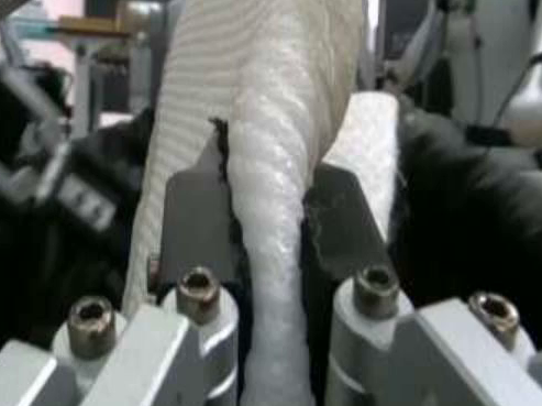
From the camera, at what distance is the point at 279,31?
5.16 inches

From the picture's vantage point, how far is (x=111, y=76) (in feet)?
9.24

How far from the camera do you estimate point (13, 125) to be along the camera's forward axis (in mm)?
254

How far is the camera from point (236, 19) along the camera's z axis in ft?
0.50

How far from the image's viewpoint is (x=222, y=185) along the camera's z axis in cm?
12.3

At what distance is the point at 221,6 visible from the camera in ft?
0.52

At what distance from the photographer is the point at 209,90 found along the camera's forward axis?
0.508 feet

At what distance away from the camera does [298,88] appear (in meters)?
0.12
